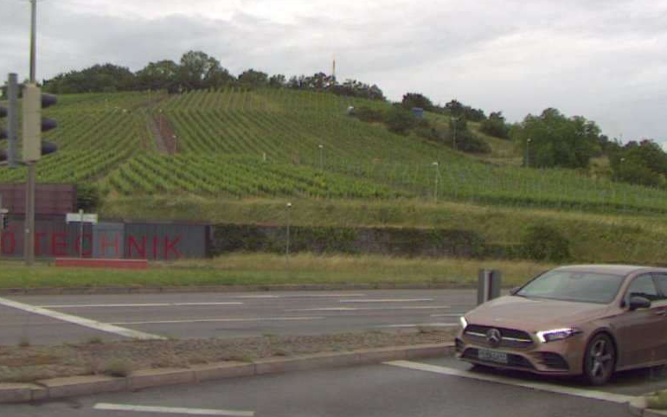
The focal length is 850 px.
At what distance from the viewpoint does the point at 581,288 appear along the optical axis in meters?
13.9

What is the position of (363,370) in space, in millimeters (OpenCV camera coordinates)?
(342, 1928, 10728)

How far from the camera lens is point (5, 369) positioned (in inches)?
322

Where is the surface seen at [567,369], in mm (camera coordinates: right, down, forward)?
(2851, 1960, 11401)

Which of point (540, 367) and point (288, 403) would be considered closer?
point (288, 403)

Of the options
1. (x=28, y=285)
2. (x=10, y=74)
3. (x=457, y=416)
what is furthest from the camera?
(x=28, y=285)

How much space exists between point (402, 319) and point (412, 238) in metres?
49.3

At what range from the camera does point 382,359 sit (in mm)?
11732

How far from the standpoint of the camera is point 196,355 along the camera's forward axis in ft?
33.4

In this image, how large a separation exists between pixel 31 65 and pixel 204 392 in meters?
31.1

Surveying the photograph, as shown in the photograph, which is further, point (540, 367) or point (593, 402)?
point (540, 367)

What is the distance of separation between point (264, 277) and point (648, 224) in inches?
2196

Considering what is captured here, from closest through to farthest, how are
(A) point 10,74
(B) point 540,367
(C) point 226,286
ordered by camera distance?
1. (A) point 10,74
2. (B) point 540,367
3. (C) point 226,286

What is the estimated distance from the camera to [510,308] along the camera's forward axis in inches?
450

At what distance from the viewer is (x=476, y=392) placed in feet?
31.3

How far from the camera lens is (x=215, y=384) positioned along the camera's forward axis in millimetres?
9048

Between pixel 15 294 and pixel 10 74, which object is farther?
pixel 15 294

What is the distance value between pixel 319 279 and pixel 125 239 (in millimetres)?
34621

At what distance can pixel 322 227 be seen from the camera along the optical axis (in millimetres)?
65630

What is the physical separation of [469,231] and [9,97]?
59613 millimetres

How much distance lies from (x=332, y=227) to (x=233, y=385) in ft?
186

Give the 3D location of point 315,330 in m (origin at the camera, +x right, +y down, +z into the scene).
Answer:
(-0.30, 1.80, 13.17)

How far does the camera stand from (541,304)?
452 inches
